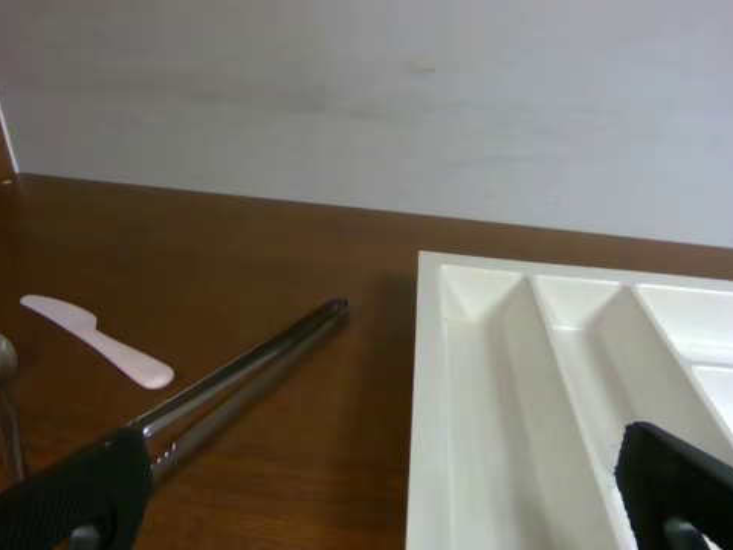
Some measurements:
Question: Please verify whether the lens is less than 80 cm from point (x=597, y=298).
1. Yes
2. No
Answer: 1

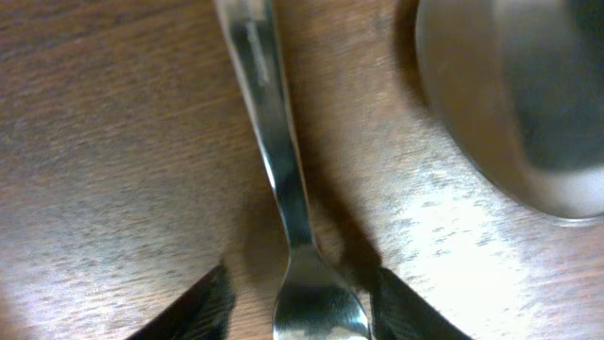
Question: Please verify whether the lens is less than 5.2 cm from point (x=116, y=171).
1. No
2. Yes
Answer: 1

